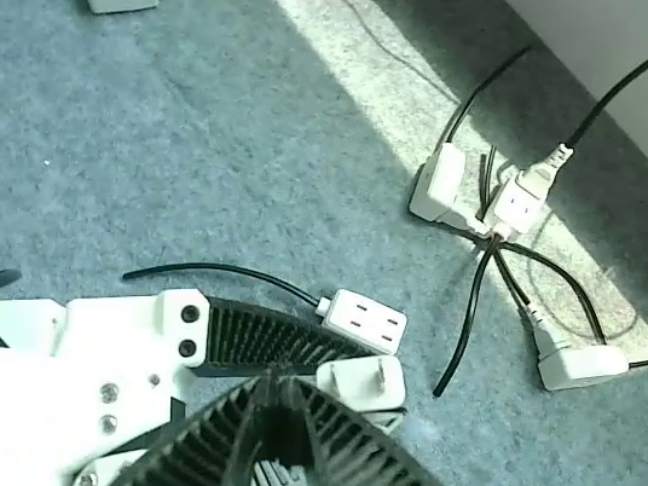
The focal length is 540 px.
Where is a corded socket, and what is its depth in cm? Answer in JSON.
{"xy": [366, 319], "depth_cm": 33.5}
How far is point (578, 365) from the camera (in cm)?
35.4
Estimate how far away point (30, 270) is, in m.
0.333
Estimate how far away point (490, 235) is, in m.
0.390
